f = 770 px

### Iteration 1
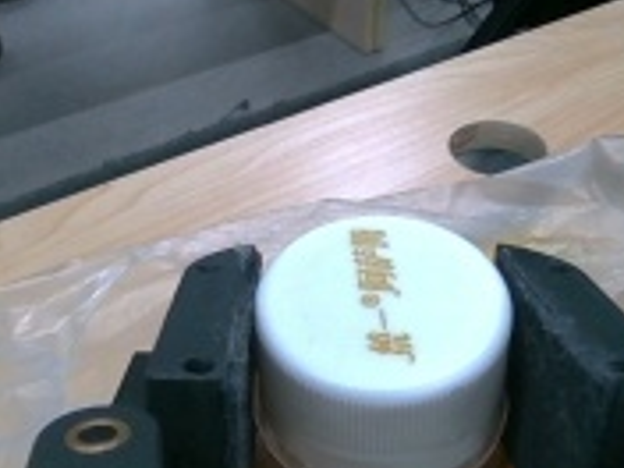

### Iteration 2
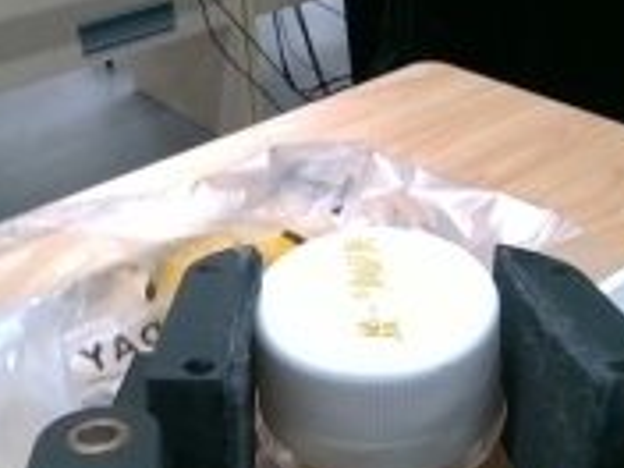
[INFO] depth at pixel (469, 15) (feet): 5.4
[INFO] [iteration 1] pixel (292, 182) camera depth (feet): 1.3
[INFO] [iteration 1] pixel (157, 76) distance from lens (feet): 5.4
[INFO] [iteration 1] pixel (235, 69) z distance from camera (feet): 5.5
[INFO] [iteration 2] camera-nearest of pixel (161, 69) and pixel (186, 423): pixel (186, 423)
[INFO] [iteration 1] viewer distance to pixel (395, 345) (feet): 0.3
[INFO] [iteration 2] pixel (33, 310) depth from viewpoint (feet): 1.1
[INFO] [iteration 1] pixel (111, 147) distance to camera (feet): 4.8
